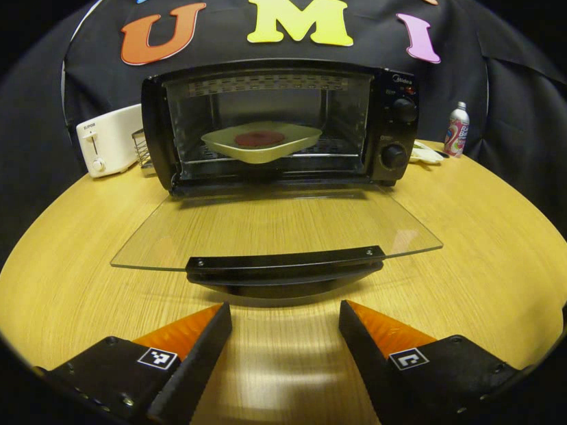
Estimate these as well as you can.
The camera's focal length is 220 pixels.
Input: The point at (400, 173): less than 20 cm from camera?
A: No B: Yes
Output: A
Input: how far apart the point at (418, 213) and the point at (128, 128)
A: 55.7 cm B: 117.5 cm
Output: A
Input: how far away is the point at (255, 323) from the camera in this shot
A: 13.8 cm B: 27.5 cm
Output: A
Input: From where this photo was taken, how far away is the point at (439, 166)?
A: 18.4 cm B: 9.2 cm C: 72.6 cm D: 36.5 cm
Output: D
Input: If you stretched a string from the point at (400, 173) straight to the point at (255, 323), how long would it be?
A: 7.7 cm B: 14.0 cm C: 25.6 cm
Output: C
Input: Depth estimate for the point at (373, 202), please.
A: 56.5 cm B: 25.7 cm C: 38.1 cm
Output: B
Input: Of the point at (128, 128) and the point at (418, 213), which has the smaller depth?
A: the point at (418, 213) B: the point at (128, 128)
Output: A
